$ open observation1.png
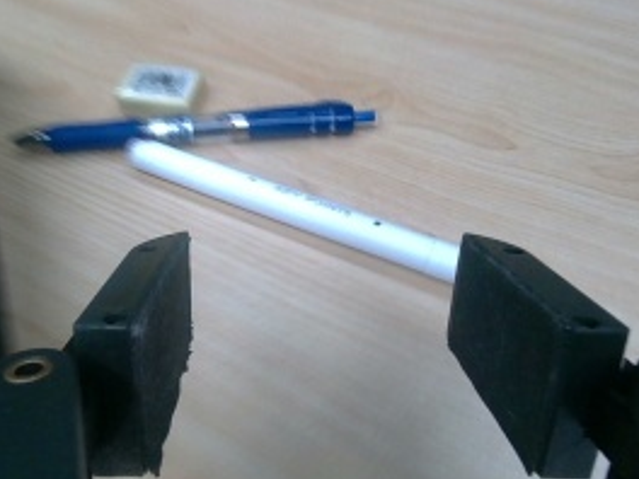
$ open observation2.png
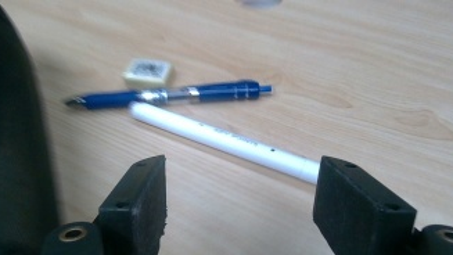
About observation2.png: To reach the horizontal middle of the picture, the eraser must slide right.
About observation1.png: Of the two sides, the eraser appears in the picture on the left.
